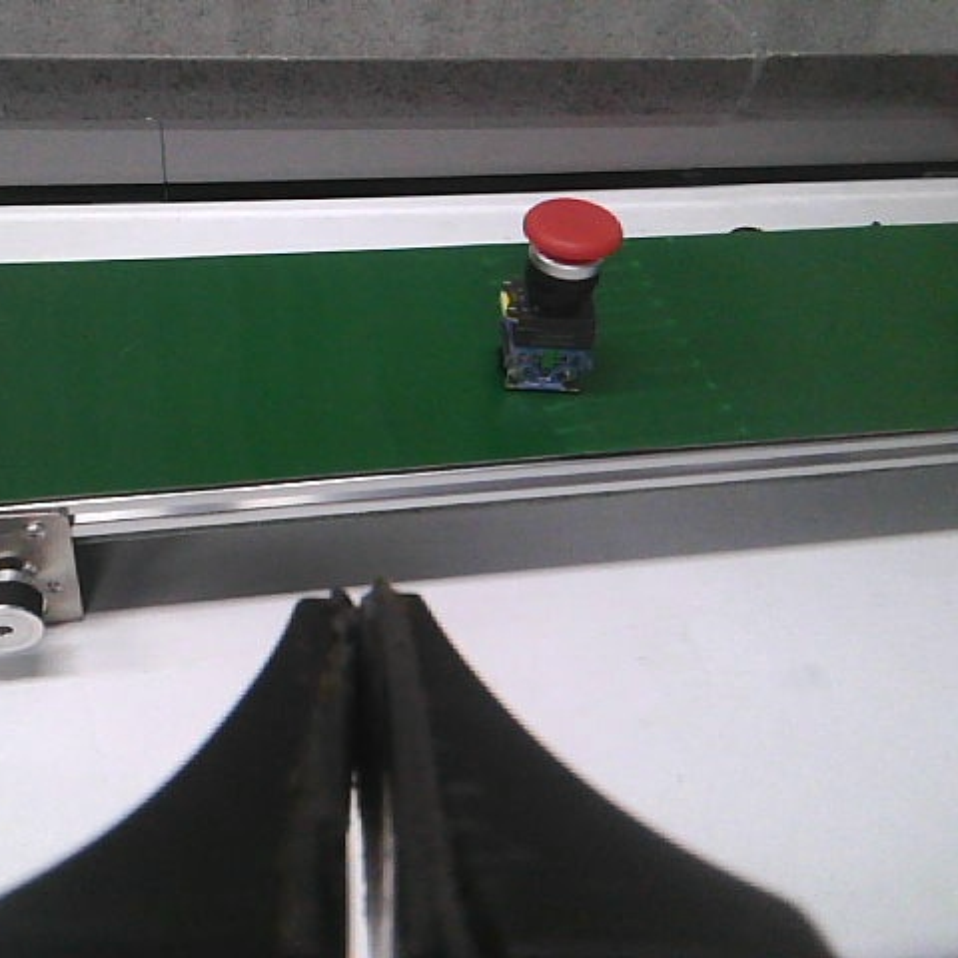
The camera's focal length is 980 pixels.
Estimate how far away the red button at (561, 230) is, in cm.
37.8
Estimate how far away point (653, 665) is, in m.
0.41
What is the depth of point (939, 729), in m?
0.39
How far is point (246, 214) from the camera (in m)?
0.63
